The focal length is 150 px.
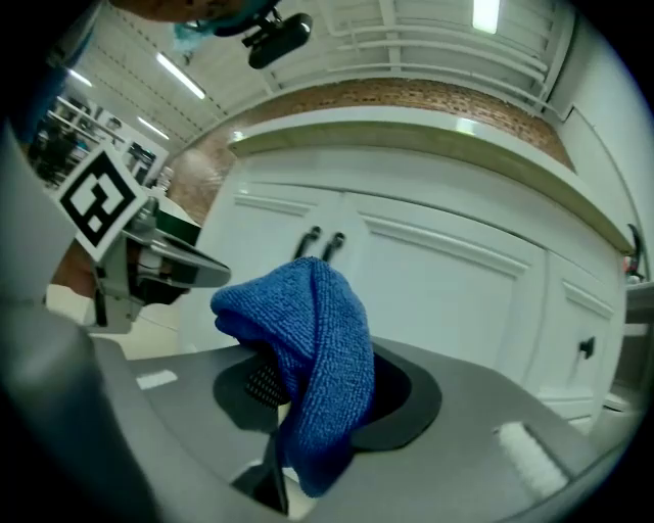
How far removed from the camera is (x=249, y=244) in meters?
0.25

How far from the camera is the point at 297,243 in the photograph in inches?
8.42

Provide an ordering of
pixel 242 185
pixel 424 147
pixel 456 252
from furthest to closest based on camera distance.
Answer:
pixel 242 185 > pixel 424 147 > pixel 456 252

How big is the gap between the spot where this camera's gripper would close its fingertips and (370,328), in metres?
0.08

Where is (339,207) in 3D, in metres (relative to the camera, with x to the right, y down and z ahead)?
(0.016, -0.071, 0.200)

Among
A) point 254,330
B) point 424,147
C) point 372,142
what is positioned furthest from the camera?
point 372,142

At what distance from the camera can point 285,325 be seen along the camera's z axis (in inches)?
2.47

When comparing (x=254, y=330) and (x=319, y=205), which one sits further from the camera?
(x=319, y=205)

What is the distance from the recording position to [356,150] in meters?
0.21

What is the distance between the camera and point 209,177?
56.79 inches

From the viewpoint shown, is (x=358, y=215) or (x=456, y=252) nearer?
(x=456, y=252)

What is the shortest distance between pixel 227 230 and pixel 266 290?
28.4cm

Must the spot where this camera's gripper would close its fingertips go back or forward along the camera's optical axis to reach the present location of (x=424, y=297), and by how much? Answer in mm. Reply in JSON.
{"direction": "forward", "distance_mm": 39}

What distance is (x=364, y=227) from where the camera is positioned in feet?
0.61

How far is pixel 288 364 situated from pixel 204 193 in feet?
6.71

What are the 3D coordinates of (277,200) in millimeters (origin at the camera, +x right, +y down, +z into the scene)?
(-86, -102, 246)

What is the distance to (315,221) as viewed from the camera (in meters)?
0.21

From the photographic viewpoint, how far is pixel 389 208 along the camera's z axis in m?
0.18

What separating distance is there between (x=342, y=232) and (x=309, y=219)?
0.188 ft

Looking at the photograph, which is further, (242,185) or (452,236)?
(242,185)

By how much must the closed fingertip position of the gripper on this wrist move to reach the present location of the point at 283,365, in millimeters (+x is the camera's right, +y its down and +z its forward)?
(-14, -5, -44)

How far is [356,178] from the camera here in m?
0.20

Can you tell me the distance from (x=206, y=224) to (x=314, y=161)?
0.30m

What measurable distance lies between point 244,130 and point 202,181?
1969mm

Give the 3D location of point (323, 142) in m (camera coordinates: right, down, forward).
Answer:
(-0.008, -0.208, 0.233)

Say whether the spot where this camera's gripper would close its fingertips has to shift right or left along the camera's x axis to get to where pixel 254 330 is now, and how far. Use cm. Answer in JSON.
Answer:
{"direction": "left", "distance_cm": 3.0}

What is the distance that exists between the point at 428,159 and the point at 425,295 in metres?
0.18
